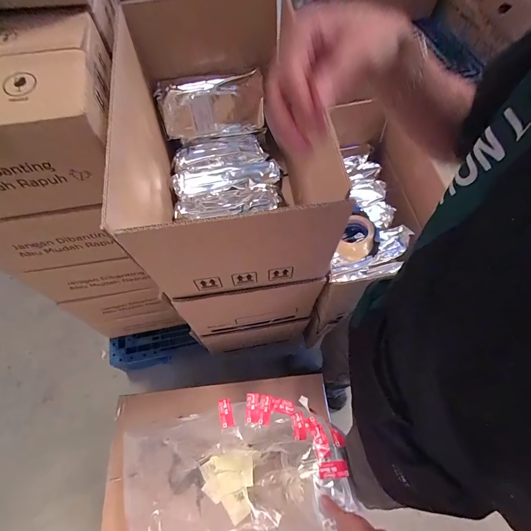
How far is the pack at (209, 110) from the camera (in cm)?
74.3
